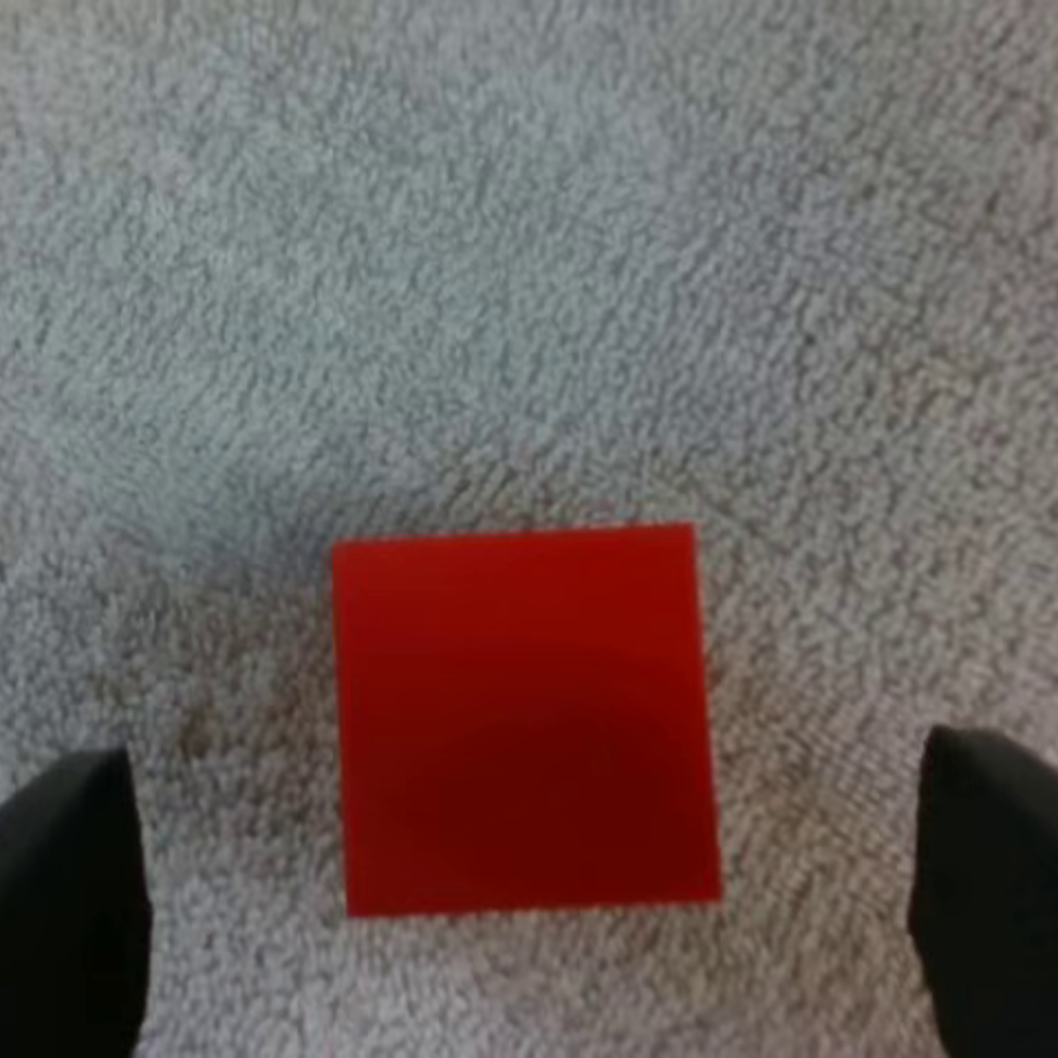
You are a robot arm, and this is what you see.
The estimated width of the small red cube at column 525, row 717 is 3.8 cm.
